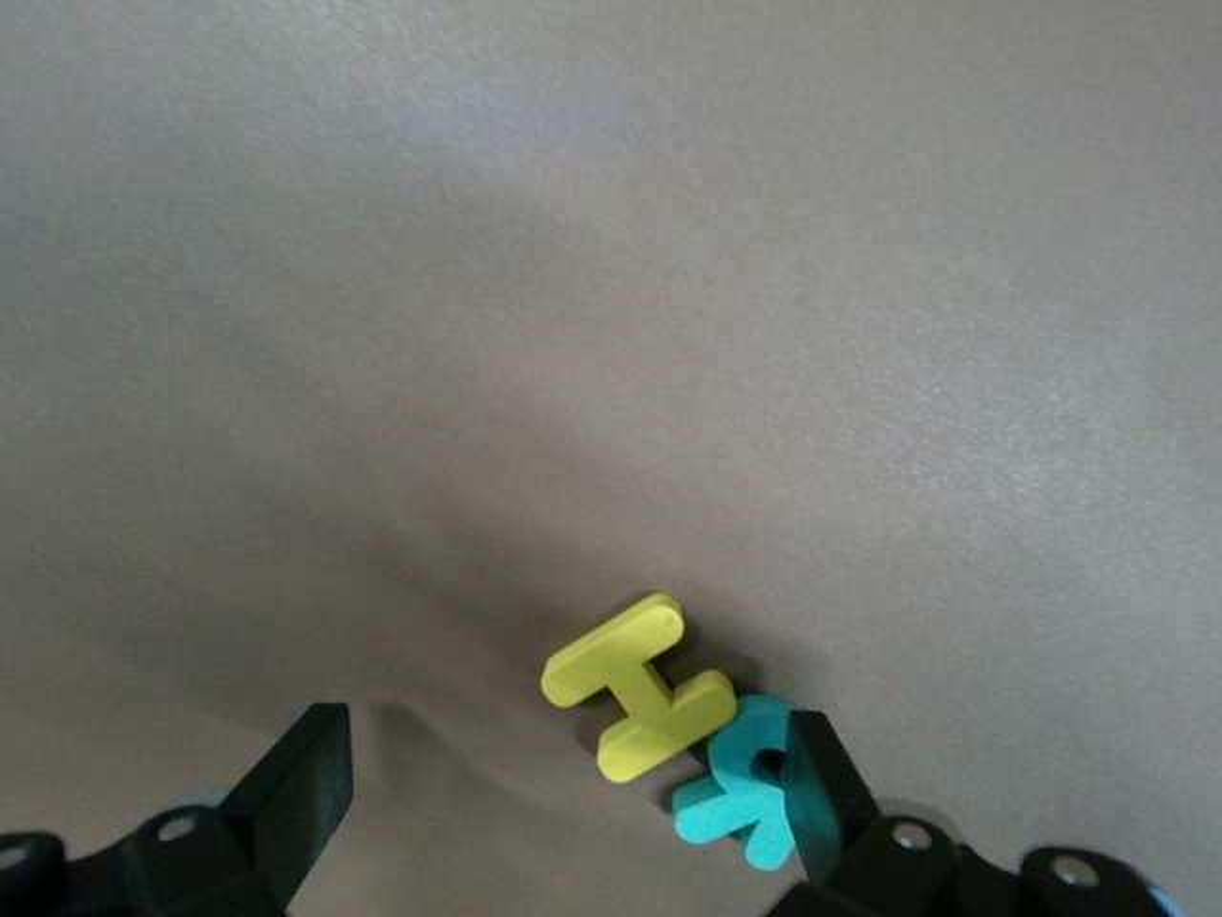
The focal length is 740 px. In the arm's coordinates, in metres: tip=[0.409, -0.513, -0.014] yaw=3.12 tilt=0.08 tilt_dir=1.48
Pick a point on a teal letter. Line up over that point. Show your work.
Teal letter: at (736, 788)
Going straight down, the gripper lands at: (570, 746)
Gap right in the image ≈ 0.035 m
Gap up in the image ≈ -0.002 m
Image right, in the arm's axes = (cos(yaw), sin(yaw)) = (cos(3.12), sin(3.12)) = (-1.000, 0.022)
Image up, in the arm's axes = (-sin(yaw), cos(yaw)) = (-0.022, -1.000)
Move = gap right * image right + gap up * image up = 0.035 * (-1.000, 0.022) + (-0.002) * (-0.022, -1.000) = (-0.035, 0.003) m
New position = tip + move = (0.409, -0.513) + (-0.035, 0.003) = (0.374, -0.510) m
Distance to move = sqrt((-0.035)^2 + 0.003^2) = 0.035 m
Lined up before the move (within 0.02 m)? 0.035 >= 0.02, so no
